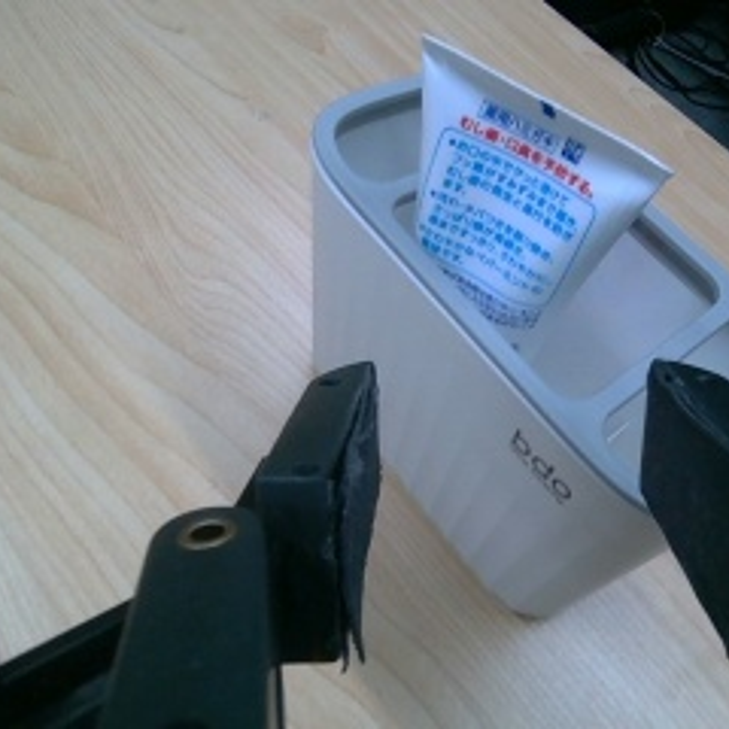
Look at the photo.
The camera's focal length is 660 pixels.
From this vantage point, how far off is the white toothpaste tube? About 15.4 cm
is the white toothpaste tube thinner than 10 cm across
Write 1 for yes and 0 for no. 1
